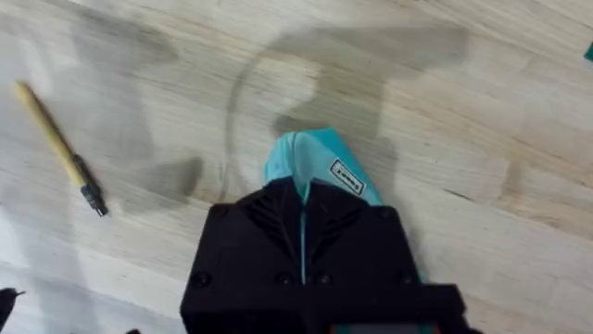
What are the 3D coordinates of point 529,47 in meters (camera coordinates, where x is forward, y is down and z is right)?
(0.287, -0.097, 0.195)

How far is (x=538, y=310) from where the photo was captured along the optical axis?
1.106 feet

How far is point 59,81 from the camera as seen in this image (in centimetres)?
31.4

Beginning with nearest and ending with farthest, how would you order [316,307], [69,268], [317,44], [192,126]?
[316,307] < [317,44] < [192,126] < [69,268]

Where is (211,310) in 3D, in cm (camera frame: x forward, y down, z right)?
(11.7, 5.1, -3.1)

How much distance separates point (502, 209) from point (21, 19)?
0.47m

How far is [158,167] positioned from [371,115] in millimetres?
207

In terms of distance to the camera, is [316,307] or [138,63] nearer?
[316,307]

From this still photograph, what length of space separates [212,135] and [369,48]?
0.16 metres

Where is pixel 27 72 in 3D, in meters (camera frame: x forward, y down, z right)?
(0.314, -0.083, -0.253)

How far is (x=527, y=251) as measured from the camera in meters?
0.33

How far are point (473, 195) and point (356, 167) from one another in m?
0.14

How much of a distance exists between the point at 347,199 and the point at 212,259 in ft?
0.24

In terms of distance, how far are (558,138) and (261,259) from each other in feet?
0.99

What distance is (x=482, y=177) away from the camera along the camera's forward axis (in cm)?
31.2

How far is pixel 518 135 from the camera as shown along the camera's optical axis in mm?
303

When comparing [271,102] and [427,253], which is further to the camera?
[427,253]

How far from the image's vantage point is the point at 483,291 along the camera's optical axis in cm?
33.6

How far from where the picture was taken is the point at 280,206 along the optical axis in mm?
167

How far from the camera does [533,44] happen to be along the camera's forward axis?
11.27 inches

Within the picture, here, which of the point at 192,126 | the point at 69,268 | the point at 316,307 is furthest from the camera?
the point at 69,268

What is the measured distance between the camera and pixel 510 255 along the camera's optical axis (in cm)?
32.7

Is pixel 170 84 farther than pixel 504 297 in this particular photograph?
No
